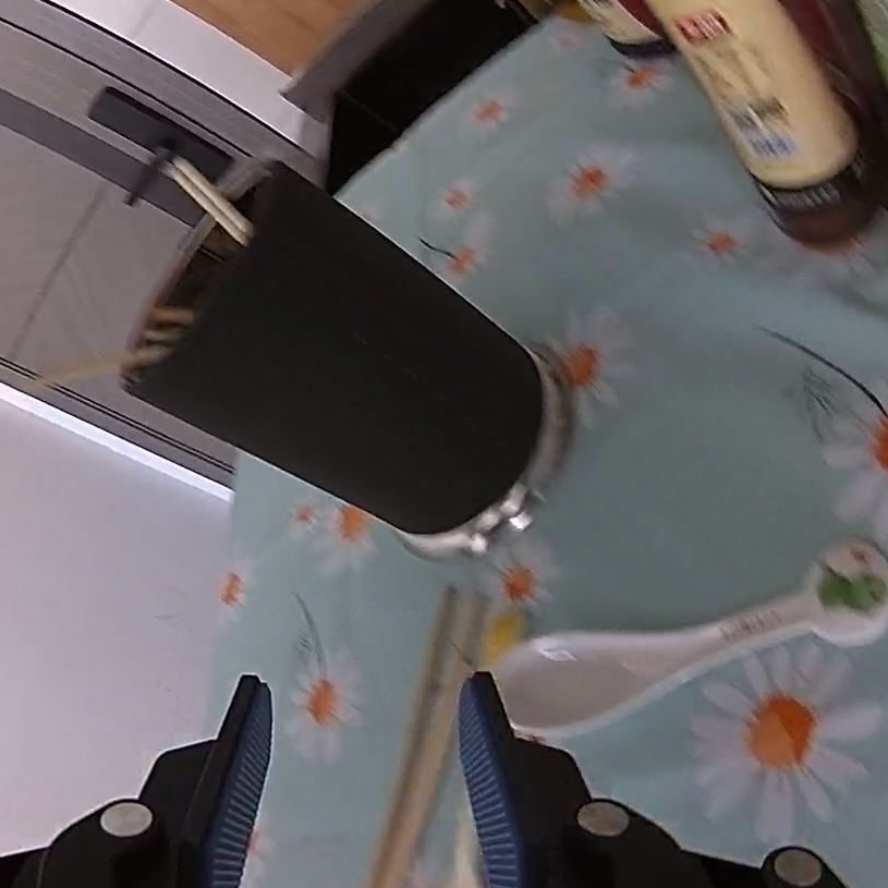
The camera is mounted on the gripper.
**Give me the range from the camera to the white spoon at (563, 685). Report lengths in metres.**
0.220

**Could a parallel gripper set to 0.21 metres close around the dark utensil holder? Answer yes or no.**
Yes

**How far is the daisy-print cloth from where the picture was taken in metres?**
0.206

